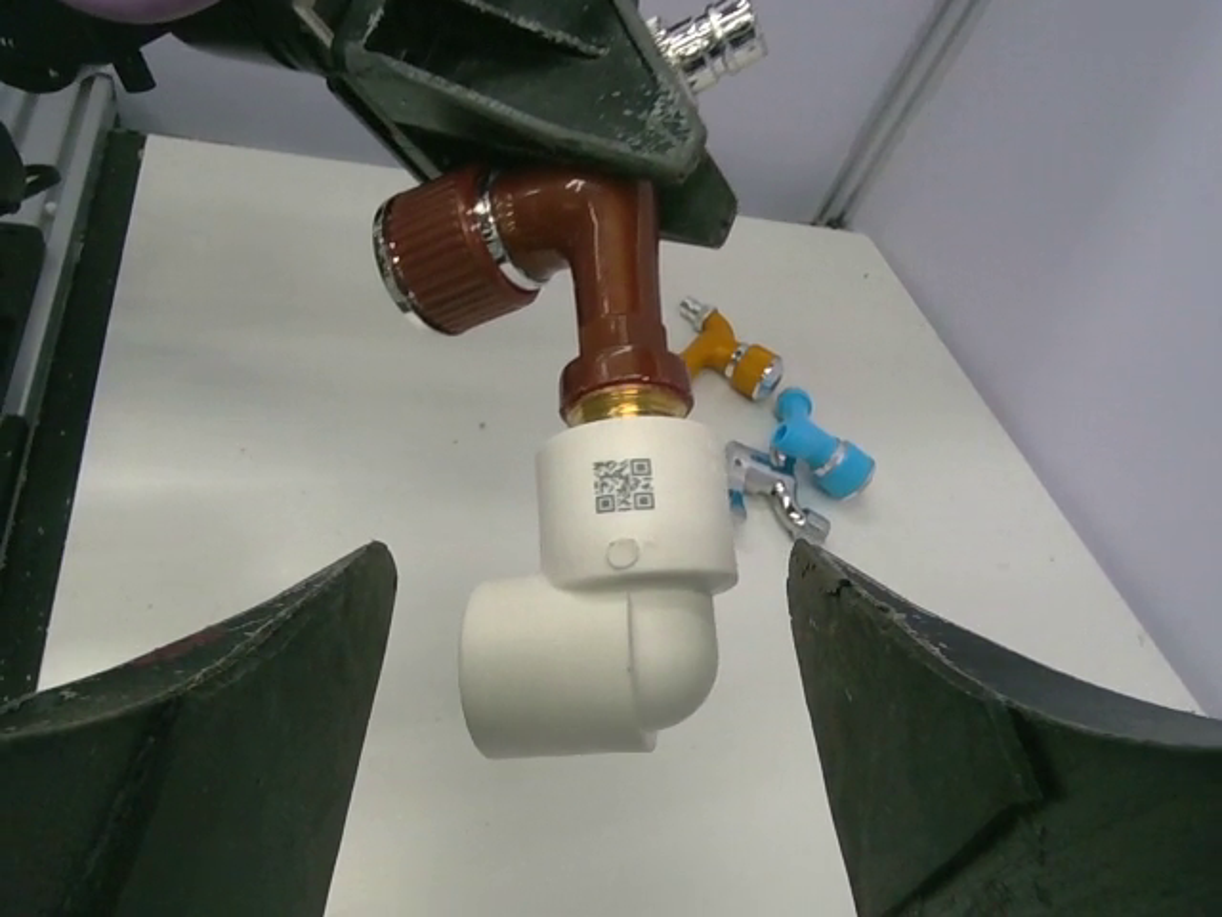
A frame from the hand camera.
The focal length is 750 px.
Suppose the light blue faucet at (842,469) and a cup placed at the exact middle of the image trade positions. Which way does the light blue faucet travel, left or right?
Left.
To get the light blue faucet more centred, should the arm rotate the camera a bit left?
No.
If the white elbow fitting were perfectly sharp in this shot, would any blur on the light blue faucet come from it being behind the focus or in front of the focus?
Behind the focus.
